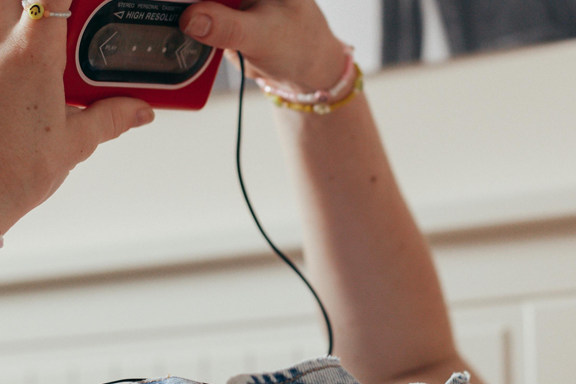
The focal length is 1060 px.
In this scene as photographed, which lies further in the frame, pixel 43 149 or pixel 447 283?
pixel 447 283

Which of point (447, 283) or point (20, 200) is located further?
point (447, 283)

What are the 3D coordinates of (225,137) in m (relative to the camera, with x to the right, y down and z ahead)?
(-0.09, -0.08, 1.54)

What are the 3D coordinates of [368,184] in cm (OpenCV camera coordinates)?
(7, -1, 96)

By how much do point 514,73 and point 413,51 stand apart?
0.14 m

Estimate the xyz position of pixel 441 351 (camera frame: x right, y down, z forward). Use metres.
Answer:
(0.14, 0.15, 0.98)

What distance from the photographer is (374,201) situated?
96cm

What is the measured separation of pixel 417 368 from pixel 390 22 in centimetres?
58

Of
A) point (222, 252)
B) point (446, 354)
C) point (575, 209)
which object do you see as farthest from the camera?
point (222, 252)

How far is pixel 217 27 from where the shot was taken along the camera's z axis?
2.58 feet

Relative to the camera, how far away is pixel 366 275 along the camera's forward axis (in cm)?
97

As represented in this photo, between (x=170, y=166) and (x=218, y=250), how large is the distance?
0.63ft

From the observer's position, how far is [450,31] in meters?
1.37

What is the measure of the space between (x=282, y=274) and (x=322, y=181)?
19.2 inches

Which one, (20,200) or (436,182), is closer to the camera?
(20,200)

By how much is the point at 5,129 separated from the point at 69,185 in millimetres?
1003

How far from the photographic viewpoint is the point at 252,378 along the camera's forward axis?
0.69m

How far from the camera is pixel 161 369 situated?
1.49 meters

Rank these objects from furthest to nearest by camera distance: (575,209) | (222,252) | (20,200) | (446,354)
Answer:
(222,252), (575,209), (446,354), (20,200)

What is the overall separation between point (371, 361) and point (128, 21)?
0.40 metres

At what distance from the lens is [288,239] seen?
1411 millimetres

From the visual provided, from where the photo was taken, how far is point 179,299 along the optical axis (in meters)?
1.51

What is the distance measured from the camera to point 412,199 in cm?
138
